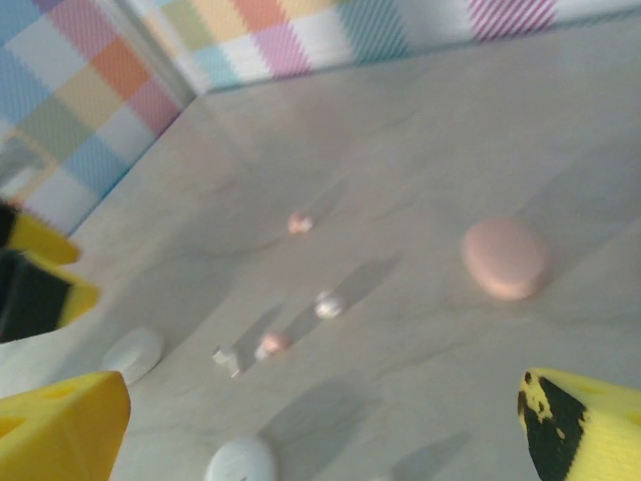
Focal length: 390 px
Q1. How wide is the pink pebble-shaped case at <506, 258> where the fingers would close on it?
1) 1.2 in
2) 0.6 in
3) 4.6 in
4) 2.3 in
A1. 4)

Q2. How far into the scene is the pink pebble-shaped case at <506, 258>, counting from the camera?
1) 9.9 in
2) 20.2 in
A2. 1)

